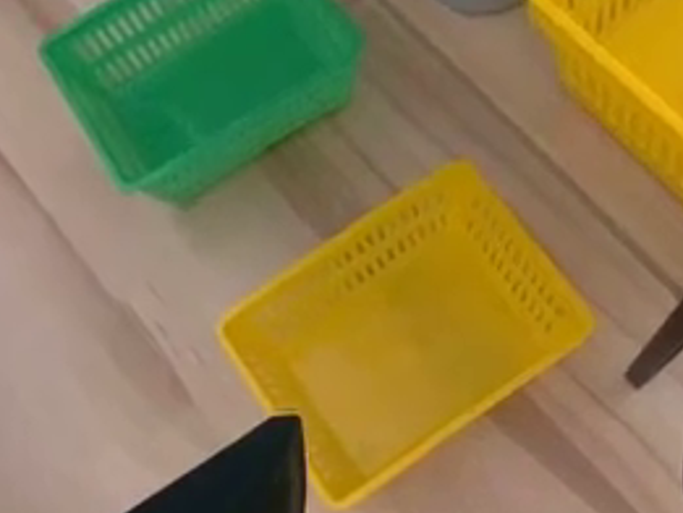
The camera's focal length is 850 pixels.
In this picture, how far from the camera is the spot at [584, 310]?
The depth is 39.7 centimeters.
Tell me which of the spot at [359, 113] and the spot at [448, 459] is more distant from the lens.
The spot at [359, 113], it's more distant.
Need to know the nearer one: the spot at [268, 53] or the spot at [634, 9].
The spot at [634, 9] is closer to the camera.
